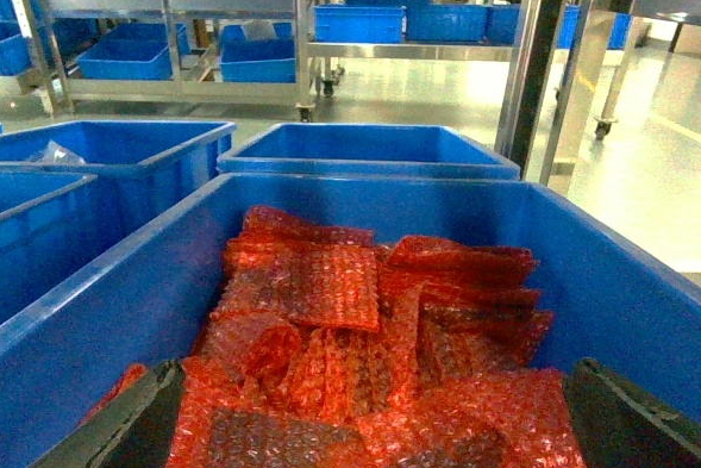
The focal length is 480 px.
The glossy blue plastic block at x=27, y=355 lies to the gripper's left.
Measured along the approach axis, the fingertips are short of the glossy blue plastic block at x=27, y=355 by 8.6 cm.
